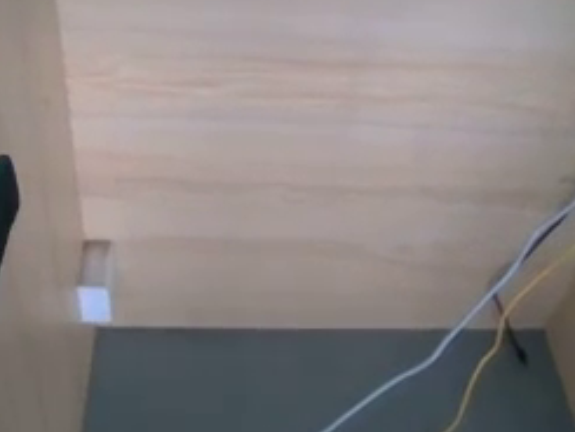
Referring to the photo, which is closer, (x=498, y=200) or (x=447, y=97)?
(x=447, y=97)

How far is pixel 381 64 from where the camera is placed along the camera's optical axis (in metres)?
0.86

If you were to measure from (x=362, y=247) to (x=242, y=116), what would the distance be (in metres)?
0.29

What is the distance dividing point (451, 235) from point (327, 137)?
0.873ft

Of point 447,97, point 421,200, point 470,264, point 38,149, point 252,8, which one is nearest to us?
point 38,149

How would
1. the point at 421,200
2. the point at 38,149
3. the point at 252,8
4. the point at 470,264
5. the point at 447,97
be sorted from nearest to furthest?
the point at 38,149 < the point at 252,8 < the point at 447,97 < the point at 421,200 < the point at 470,264

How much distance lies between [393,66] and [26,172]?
1.370 feet

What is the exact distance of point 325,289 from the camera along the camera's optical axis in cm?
115.0

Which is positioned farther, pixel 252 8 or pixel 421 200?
pixel 421 200

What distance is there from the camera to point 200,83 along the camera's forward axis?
2.819 ft

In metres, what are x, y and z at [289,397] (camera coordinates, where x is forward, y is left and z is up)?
(1.125, -0.001, -0.265)

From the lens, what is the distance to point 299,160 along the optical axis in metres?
0.96

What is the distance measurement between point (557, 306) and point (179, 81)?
0.70m

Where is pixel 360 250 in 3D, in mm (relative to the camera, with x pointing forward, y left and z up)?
(1089, -100, -49)

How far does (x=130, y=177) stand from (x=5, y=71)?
1.226ft

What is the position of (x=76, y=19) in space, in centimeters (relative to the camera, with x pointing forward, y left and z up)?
(78.4, 21.8, 20.0)

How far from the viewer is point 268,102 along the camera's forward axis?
88.5 centimetres

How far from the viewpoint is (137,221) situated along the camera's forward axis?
39.71 inches

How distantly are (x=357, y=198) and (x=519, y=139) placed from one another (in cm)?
21.4

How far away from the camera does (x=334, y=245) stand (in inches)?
42.53

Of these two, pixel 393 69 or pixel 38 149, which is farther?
pixel 393 69

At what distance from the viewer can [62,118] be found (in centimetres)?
81.8

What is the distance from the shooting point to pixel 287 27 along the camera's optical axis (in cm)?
81.7
